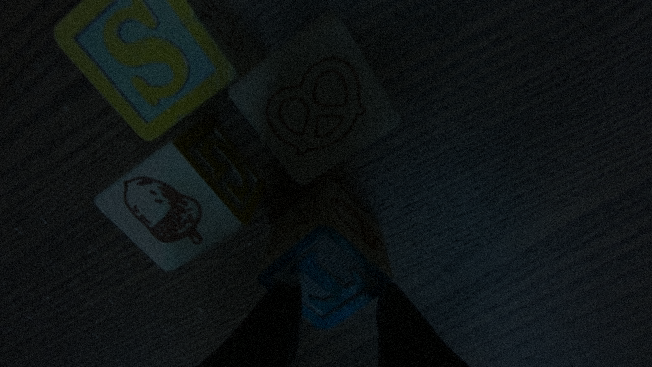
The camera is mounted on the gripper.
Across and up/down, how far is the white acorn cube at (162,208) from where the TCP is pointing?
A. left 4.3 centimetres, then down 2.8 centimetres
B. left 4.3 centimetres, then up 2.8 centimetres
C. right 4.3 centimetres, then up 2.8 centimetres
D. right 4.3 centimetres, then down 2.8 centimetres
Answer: B. left 4.3 centimetres, then up 2.8 centimetres
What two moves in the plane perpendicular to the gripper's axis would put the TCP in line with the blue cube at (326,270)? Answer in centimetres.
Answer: right 0.1 centimetres, then up 1.0 centimetres
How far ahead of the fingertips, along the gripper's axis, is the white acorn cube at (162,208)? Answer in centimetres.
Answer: 0.5 centimetres
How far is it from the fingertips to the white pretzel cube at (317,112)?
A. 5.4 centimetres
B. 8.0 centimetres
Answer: A. 5.4 centimetres
